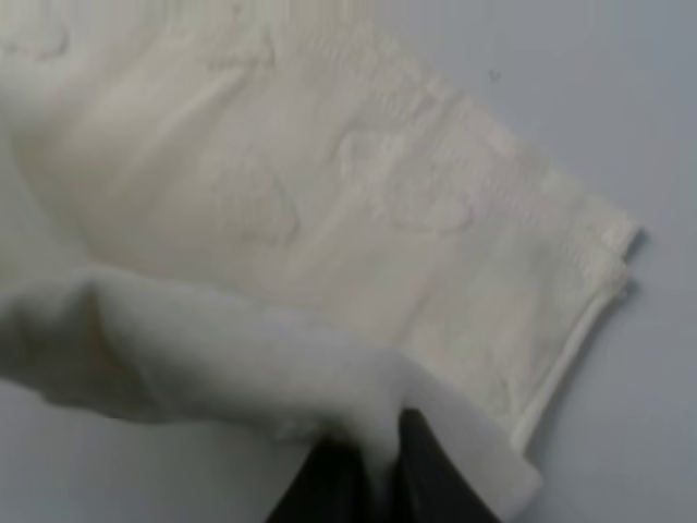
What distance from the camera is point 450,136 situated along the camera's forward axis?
0.838 ft

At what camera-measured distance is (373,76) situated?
0.257m

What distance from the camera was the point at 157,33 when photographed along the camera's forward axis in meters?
0.253

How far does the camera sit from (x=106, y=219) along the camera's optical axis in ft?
0.772

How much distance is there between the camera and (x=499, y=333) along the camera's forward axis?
0.787ft

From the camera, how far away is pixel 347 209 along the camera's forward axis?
24.6 cm

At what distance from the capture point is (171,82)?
24.8 cm

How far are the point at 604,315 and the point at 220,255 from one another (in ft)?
0.472

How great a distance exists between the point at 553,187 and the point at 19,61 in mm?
204

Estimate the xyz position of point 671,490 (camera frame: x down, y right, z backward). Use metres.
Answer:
(0.081, 0.115, -0.240)

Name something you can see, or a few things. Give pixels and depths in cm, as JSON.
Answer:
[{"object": "towel", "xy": [327, 186], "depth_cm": 24.7}]

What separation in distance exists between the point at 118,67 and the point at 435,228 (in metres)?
0.131

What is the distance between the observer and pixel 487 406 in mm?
232

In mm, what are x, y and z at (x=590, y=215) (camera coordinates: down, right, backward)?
(-19, 92, -257)

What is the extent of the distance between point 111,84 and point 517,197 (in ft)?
0.514
